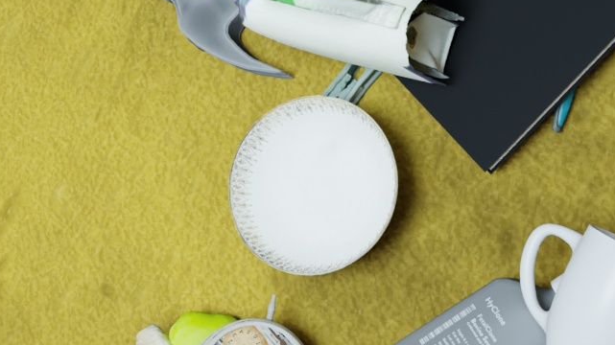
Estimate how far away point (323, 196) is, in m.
0.68
